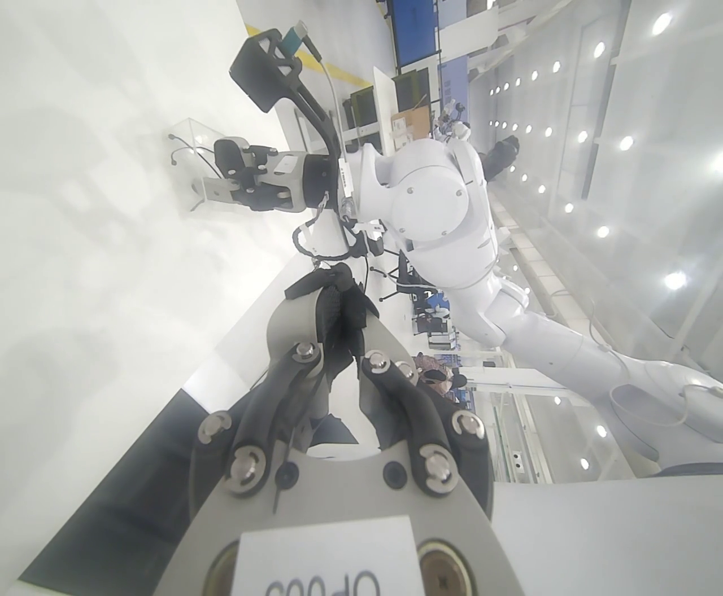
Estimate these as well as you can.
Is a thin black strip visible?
yes
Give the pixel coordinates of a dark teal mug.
There isn't a dark teal mug in this view.
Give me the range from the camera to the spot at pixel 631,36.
12.2 feet
